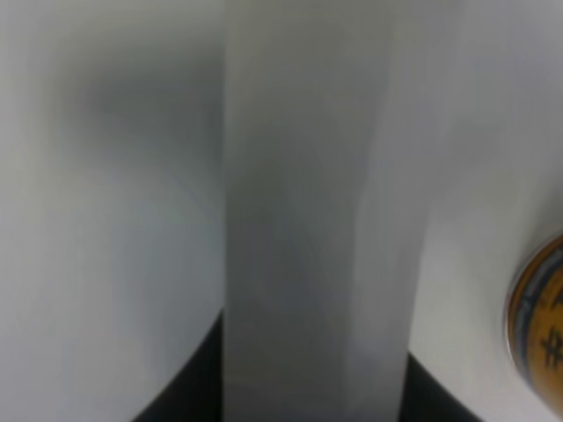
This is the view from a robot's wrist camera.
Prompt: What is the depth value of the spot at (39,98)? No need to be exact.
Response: 0.15m.

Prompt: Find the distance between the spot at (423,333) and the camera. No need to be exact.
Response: 0.16m.

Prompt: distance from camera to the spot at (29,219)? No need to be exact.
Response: 0.15m.

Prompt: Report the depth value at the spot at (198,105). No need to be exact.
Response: 0.15m.

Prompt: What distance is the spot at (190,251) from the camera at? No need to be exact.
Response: 0.16m.

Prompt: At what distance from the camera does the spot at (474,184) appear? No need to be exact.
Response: 0.16m.

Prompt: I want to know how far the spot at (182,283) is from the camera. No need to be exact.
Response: 0.16m.

